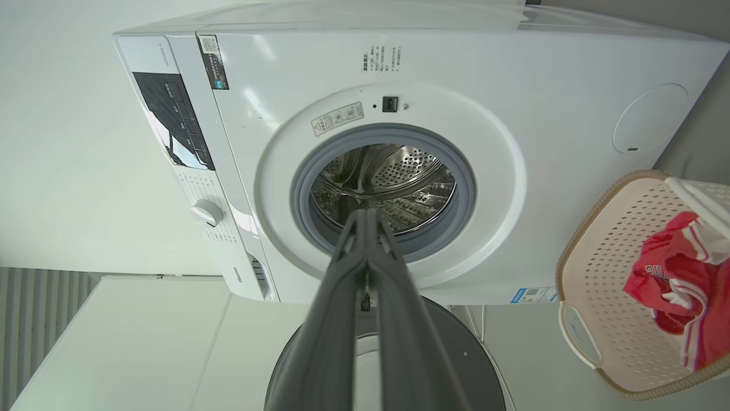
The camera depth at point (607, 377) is 41.1 cm.
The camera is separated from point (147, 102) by 39.3 cm.
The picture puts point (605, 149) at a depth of 43.4 cm.
